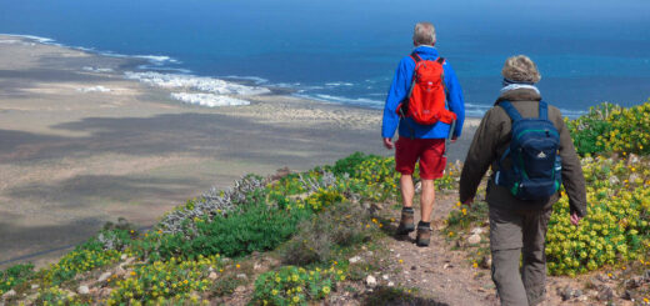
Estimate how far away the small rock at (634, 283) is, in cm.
537.3
